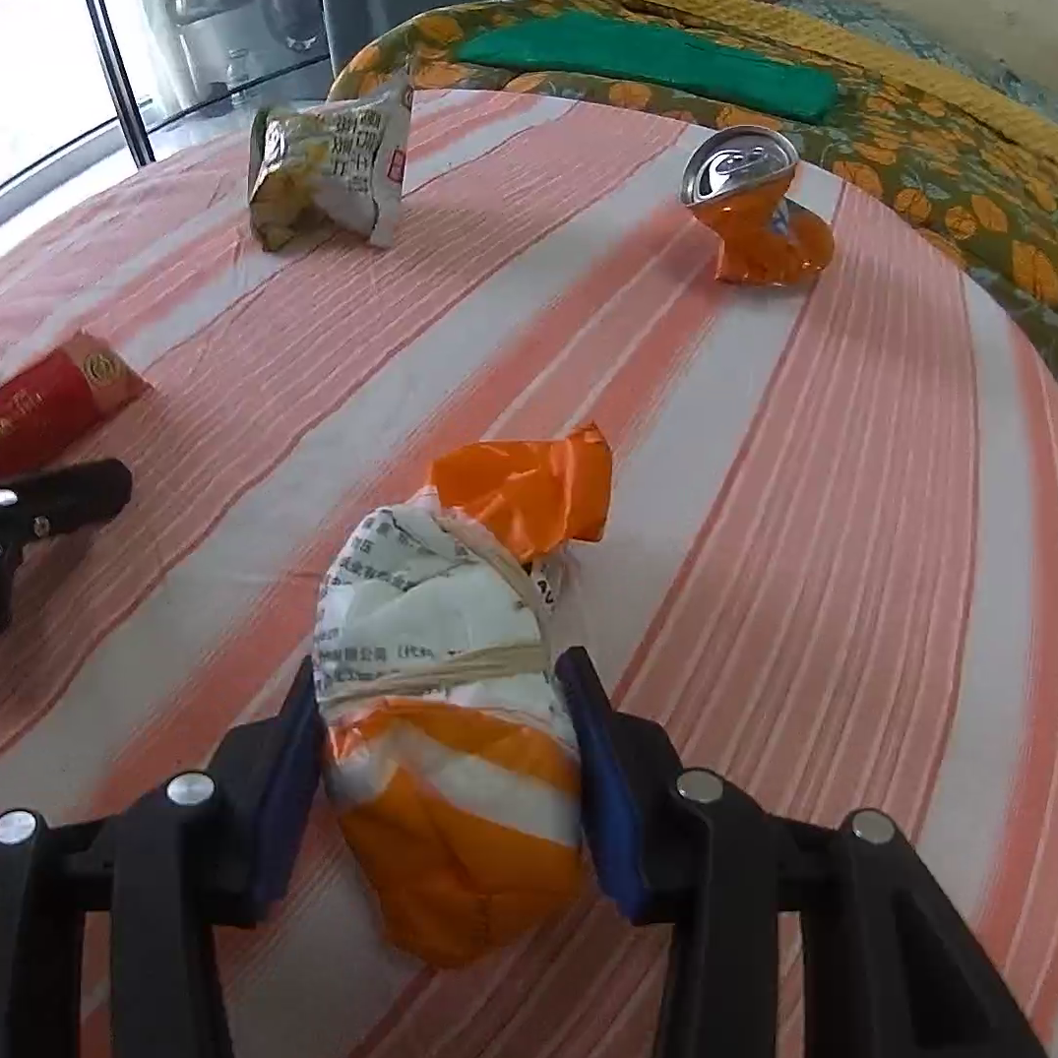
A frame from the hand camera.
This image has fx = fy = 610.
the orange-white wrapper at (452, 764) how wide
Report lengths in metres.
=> That'd be about 0.041 m.
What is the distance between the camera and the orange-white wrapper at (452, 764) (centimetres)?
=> Approximately 8.7 cm.
